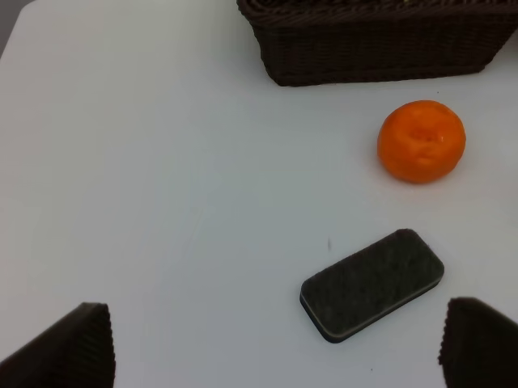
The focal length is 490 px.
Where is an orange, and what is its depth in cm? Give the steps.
Position in the image: (421, 141)
Endpoints: (377, 142), (465, 142)
Apparent span = 465 − 377 = 88 px
Physical span ≈ 7.4 cm
Depth = focal length × physical span / apparent span = 490 × 7.4 / 88 = 41.2 cm
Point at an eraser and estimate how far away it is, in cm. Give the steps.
Position in the image: (372, 283)
Endpoints: (310, 318), (430, 248)
Apparent span = √((430 − 310)² + (318 − 248)²) = 139 px
Physical span ≈ 11.4 cm
Depth = focal length × physical span / apparent span = 490 × 11.4 / 139 = 40.2 cm
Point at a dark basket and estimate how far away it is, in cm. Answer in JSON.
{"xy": [372, 48], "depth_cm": 48.0}
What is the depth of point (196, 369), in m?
0.358
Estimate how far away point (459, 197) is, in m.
0.444
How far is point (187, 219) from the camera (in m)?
0.430
